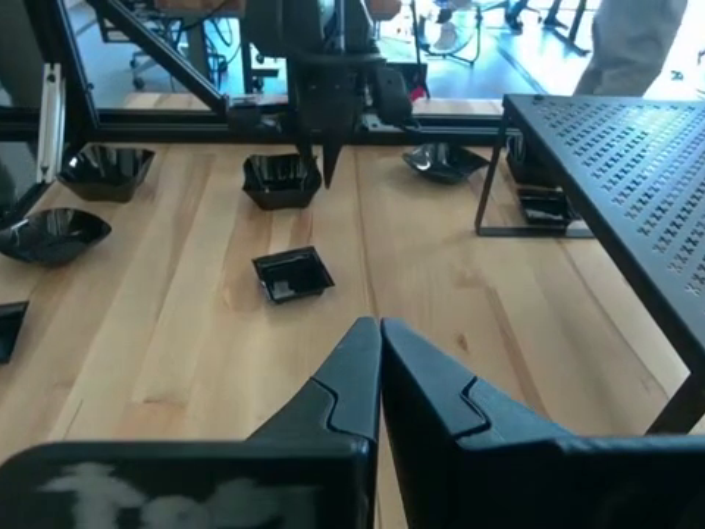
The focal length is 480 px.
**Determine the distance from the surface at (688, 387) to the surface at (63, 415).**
The surface at (63, 415) lies at a distance from the surface at (688, 387) of about 38 cm.

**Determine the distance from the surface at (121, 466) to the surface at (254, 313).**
The surface at (254, 313) lies at a distance from the surface at (121, 466) of about 39 cm.

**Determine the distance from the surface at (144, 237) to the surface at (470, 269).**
The surface at (470, 269) lies at a distance from the surface at (144, 237) of about 34 cm.

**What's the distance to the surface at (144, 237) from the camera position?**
Measured from the camera, the surface at (144, 237) is 50 cm away.

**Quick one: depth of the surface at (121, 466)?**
Measured from the camera, the surface at (121, 466) is 3 cm away.

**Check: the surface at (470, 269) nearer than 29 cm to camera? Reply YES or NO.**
NO

